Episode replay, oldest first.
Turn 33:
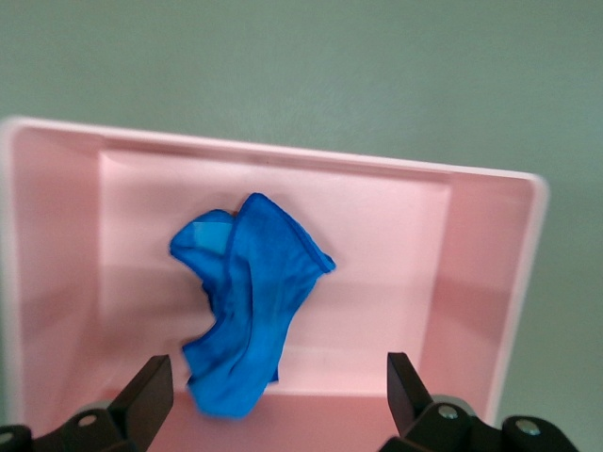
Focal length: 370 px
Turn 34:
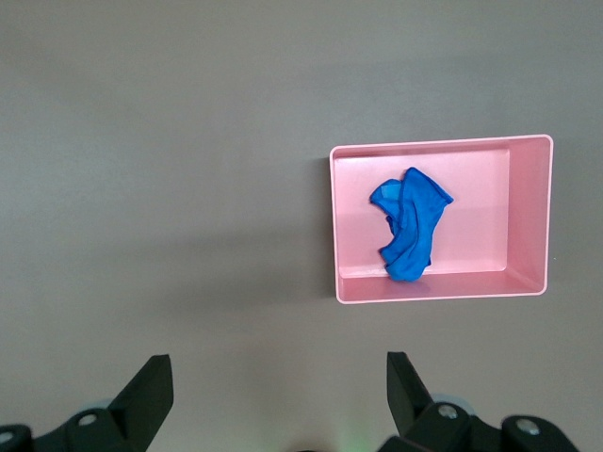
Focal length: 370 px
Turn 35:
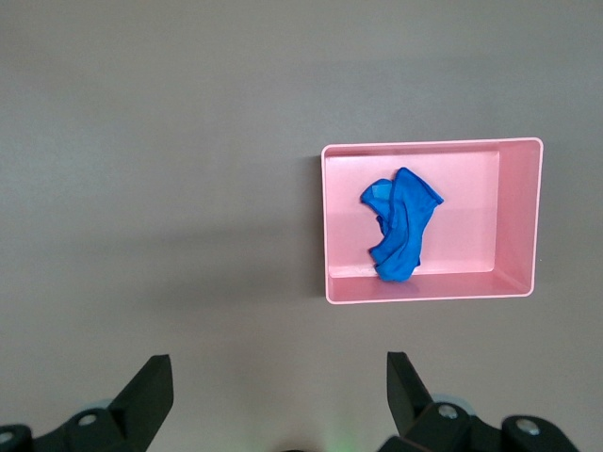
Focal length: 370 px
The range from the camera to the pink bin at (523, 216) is 56.7 centimetres.
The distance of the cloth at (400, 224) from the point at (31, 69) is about 66.4 centimetres.
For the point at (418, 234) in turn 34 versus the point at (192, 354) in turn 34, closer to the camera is the point at (418, 234) in turn 34.
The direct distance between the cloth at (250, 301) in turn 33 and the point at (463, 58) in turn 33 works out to 26.8 centimetres.
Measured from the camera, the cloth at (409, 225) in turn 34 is 60.8 centimetres away.
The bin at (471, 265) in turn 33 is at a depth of 29.1 centimetres.
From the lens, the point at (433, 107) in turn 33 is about 31.0 centimetres away.
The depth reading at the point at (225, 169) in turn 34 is 63.9 centimetres.
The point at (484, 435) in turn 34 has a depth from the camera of 10.1 centimetres.
